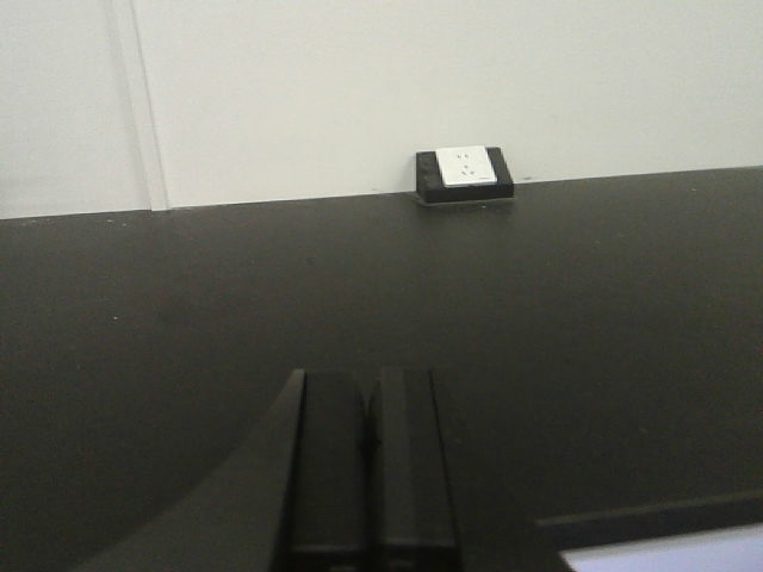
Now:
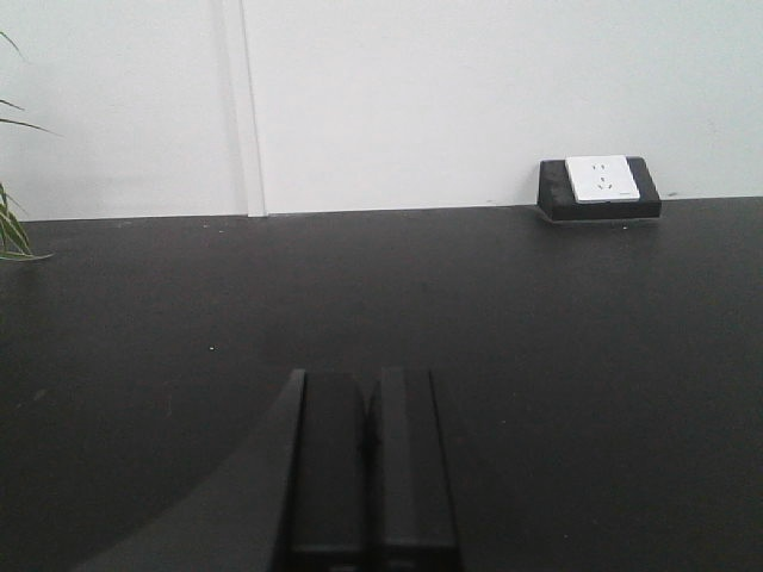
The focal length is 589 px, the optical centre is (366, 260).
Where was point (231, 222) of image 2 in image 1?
[135, 217]
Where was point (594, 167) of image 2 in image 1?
[459, 156]
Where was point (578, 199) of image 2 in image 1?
[446, 184]
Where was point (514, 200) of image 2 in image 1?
[395, 188]
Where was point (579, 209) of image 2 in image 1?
[448, 192]
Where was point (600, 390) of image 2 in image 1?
[436, 324]
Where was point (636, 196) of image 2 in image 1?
[493, 179]
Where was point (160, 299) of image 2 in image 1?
[67, 283]
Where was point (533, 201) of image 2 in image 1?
[412, 189]
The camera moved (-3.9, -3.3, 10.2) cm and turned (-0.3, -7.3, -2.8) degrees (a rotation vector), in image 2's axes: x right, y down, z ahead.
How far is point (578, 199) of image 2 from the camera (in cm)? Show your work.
Same point in image 1: (446, 184)
Lens distortion: small
Corrected for the turn = (446, 184) rotated by (0.3, 7.3, 2.8) degrees = (528, 185)
Parallax in x = 528 - 578 = -50 px
Pixels from centre = 528 - 366 = 162 px
Depth = (focal length * move right - pixels from centre * move ahead) / parallax = (589 * (-3.9) - 162 * 10.2) / (-50) = (-2297.1 - 1652.4) / (-50) = -3949.5 / (-50) = 79.0 cm
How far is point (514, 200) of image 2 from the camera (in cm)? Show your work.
Same point in image 1: (395, 188)
Lens distortion: small
Corrected for the turn = (395, 188) rotated by (0.3, 7.3, 2.8) degrees = (475, 187)
Parallax in x = 475 - 514 = -39 px
Pixels from centre = 475 - 366 = 109 px
Depth = (focal length * move right - pixels from centre * move ahead) / parallax = (589 * (-3.9) - 109 * 10.2) / (-39) = (-2297.1 - 1111.8) / (-39) = -3408.9 / (-39) = 87.4 cm
